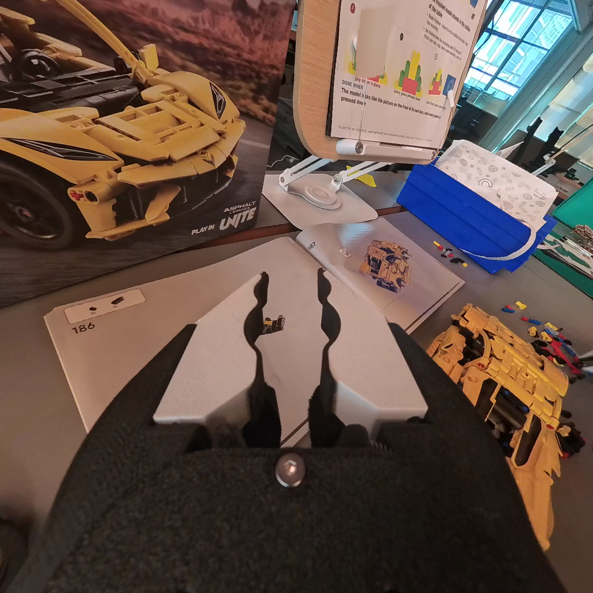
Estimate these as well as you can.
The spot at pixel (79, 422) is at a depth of 16.1 cm.
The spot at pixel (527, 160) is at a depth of 289.4 cm.
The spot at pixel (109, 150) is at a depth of 17.2 cm.
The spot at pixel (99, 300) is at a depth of 21.1 cm.
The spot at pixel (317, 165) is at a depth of 36.5 cm.
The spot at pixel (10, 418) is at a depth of 15.2 cm.
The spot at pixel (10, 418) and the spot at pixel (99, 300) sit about 9.2 cm from each other.
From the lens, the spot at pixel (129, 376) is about 18.3 cm away.
